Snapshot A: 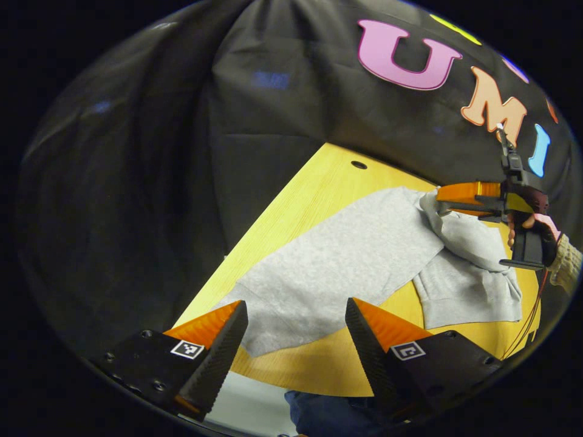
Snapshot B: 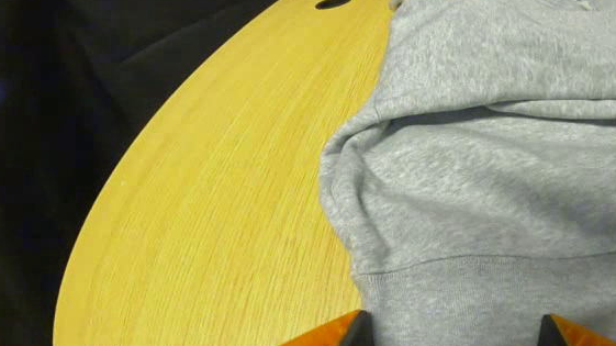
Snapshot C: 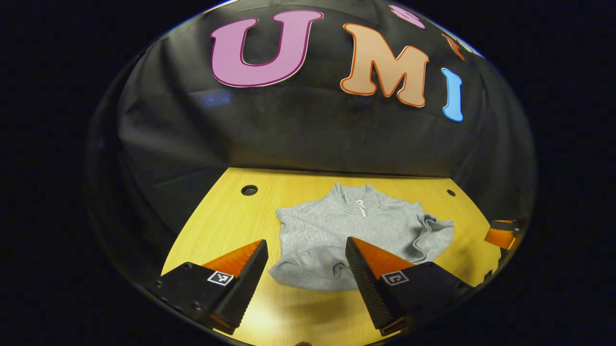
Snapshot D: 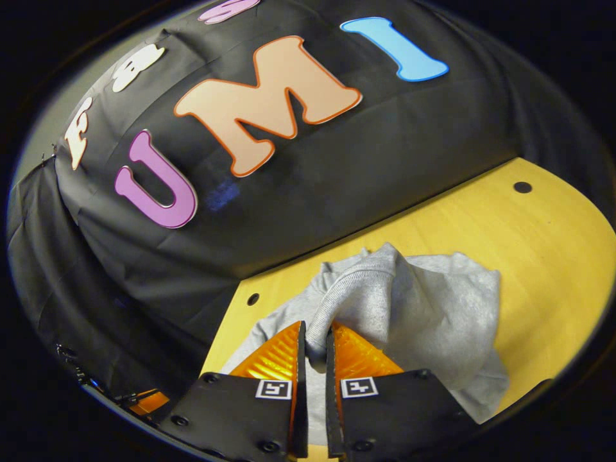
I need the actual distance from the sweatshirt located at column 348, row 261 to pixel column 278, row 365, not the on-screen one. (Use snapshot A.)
It comes to 7.6 inches.
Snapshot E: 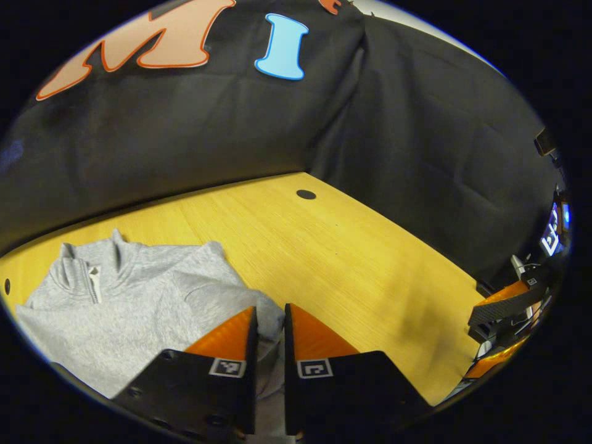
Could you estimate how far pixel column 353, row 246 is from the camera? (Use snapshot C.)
That's 5.0 inches.
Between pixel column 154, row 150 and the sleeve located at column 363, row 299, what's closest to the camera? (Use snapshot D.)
Looks like the sleeve located at column 363, row 299.
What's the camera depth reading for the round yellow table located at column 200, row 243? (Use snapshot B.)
The round yellow table located at column 200, row 243 sits about 8.7 inches away.
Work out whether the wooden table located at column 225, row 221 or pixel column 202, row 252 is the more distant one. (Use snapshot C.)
The wooden table located at column 225, row 221 is further.
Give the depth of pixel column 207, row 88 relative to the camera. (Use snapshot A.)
Close to 17.2 inches.
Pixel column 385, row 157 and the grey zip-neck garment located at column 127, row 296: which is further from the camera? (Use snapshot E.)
It's pixel column 385, row 157.
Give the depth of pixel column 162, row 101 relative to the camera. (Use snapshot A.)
About 12.1 inches.
